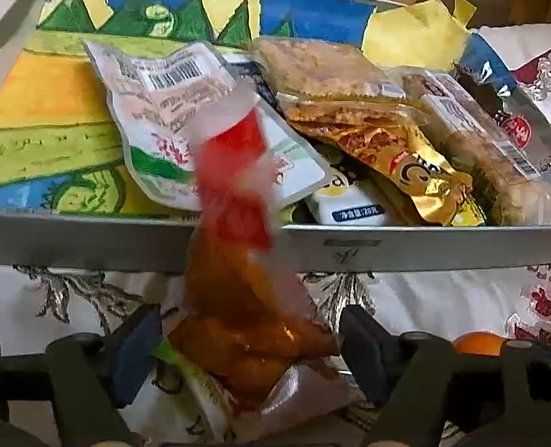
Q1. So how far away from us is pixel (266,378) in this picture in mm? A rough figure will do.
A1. 131 mm

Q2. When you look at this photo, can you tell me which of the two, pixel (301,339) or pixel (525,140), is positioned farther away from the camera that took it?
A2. Pixel (525,140)

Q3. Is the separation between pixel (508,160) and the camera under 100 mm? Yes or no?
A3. No

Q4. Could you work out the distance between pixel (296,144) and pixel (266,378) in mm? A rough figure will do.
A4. 135 mm

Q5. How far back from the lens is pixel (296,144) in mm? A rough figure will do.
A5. 236 mm

